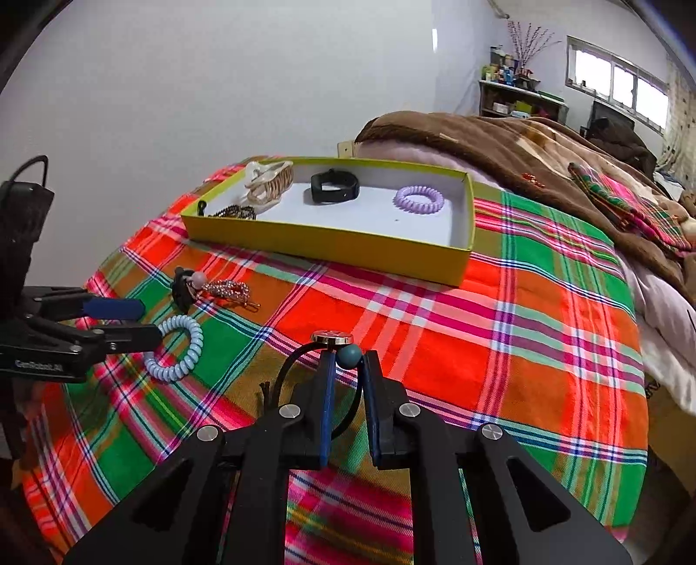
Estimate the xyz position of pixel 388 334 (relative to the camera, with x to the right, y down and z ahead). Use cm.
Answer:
(2.6, 2.5, 16.0)

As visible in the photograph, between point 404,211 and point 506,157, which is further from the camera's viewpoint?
point 506,157

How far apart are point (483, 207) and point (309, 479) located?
0.961 ft

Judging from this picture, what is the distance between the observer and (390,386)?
94 mm

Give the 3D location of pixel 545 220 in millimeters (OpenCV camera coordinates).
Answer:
(231, -83, 237)

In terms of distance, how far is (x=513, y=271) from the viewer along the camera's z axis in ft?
0.609

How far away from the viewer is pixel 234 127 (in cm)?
79.9

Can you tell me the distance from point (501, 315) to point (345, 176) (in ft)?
0.757

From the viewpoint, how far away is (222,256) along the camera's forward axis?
0.757 ft

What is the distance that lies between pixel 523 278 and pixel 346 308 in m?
0.142

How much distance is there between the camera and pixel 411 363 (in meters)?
0.144

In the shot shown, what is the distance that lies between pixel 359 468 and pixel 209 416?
0.087 meters

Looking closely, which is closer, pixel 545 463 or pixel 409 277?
pixel 545 463

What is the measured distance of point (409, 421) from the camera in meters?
0.074

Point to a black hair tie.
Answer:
(296, 361)

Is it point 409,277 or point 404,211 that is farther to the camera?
point 404,211

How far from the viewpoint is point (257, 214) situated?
0.905ft

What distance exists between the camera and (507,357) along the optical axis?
136 mm
